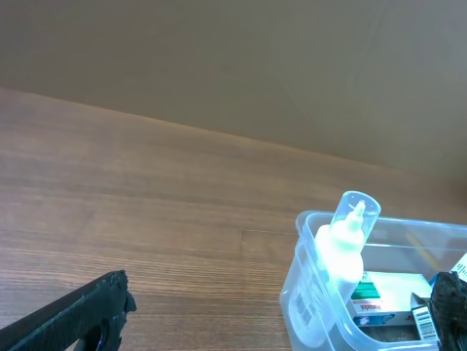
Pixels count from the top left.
Prompt: How far in the gripper's pointing direction does the tub seen at (x=305, y=287) lie beyond the fingertips?
Response: 5 inches

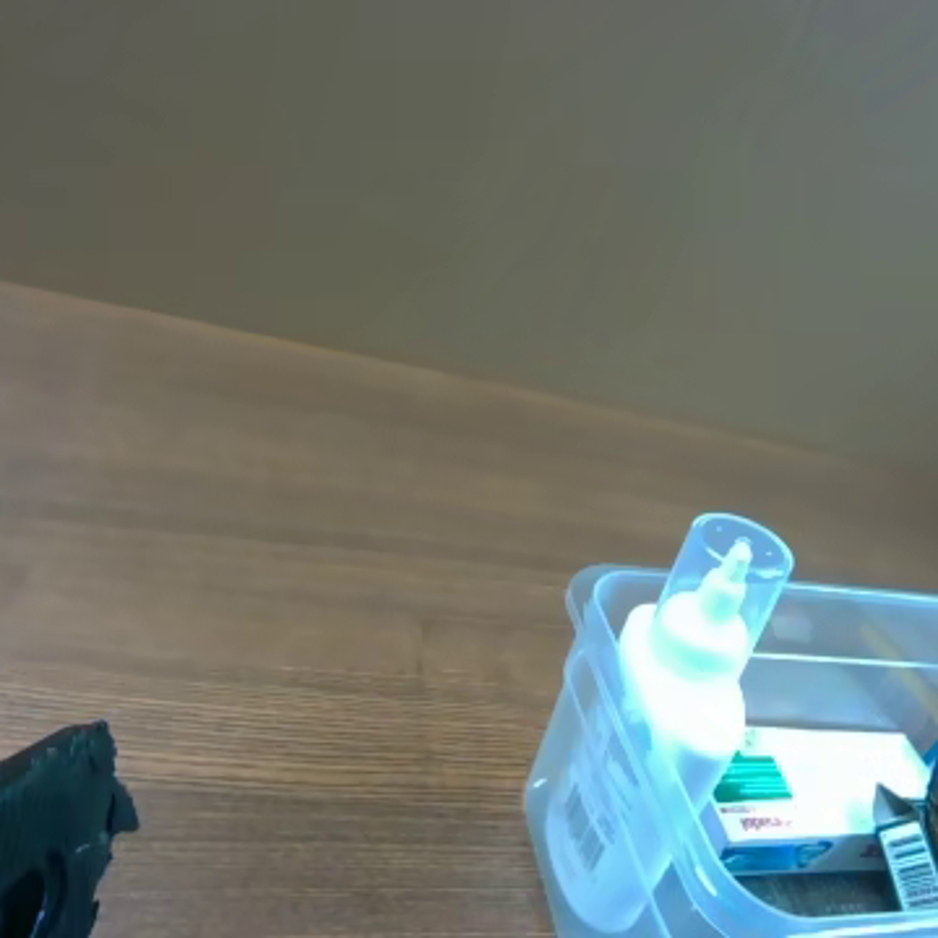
Prompt: How far in the gripper's pointing direction does the spray bottle seen at (x=696, y=663) lie beyond the fingertips?
Response: 5 inches

